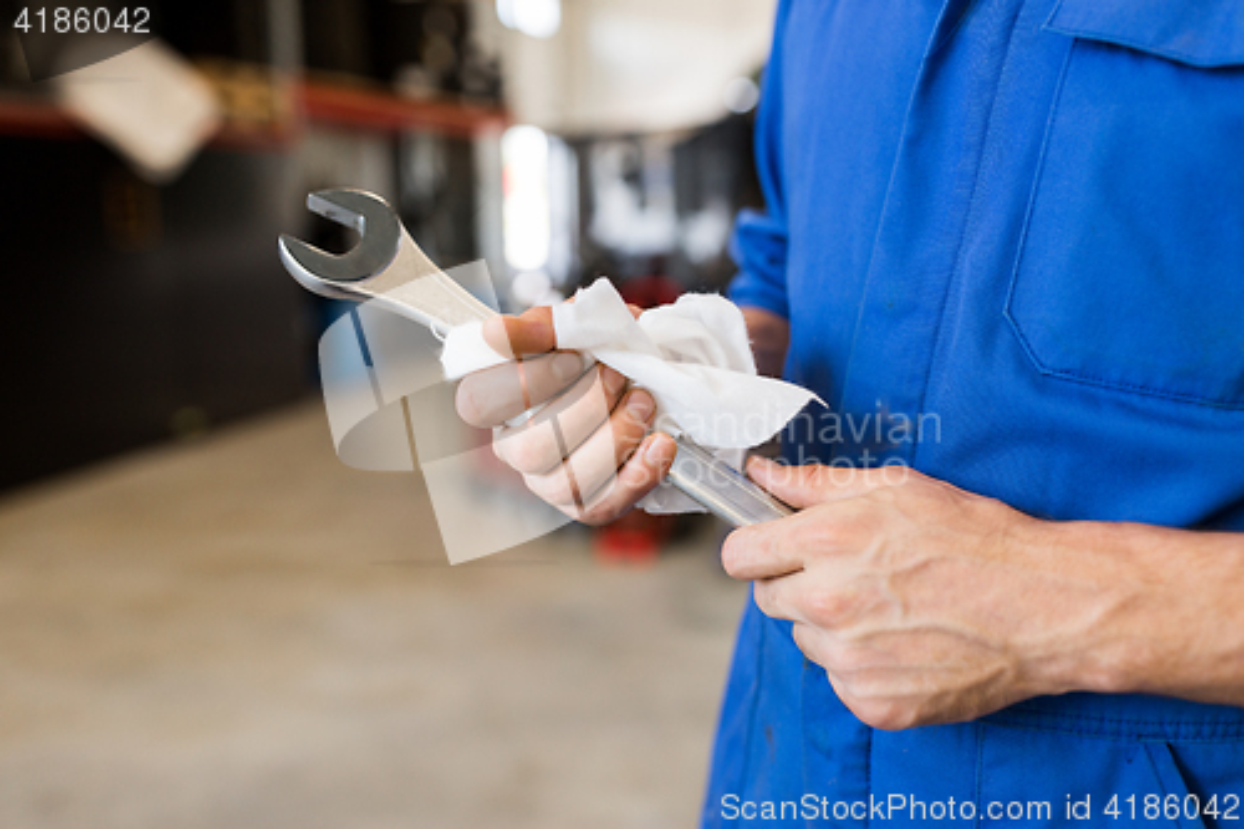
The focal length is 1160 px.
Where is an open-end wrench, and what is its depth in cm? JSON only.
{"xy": [454, 304], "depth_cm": 59.4}
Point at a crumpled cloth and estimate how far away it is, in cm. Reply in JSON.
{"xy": [670, 369], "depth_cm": 59.7}
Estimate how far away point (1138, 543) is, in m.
0.513
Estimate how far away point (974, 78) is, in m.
0.570
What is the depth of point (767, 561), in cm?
55.7
